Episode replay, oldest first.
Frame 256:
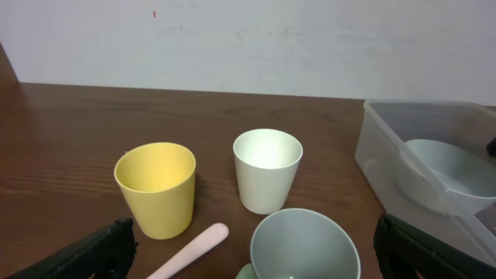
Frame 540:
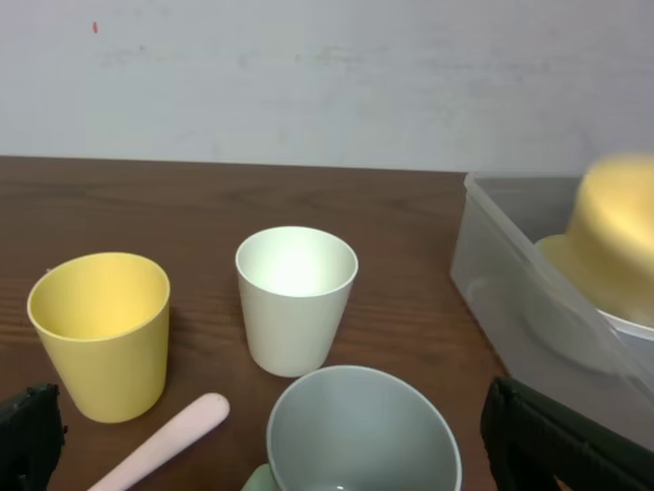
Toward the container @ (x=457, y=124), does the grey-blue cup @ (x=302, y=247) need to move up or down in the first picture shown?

up

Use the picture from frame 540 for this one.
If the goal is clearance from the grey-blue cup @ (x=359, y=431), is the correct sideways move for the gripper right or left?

left

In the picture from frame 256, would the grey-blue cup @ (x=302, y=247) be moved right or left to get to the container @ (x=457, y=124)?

right

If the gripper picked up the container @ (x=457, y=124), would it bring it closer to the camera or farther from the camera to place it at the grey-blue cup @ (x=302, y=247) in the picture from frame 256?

closer

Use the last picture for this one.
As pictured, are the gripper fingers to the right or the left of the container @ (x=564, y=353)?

left

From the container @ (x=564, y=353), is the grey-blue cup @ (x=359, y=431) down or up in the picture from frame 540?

down

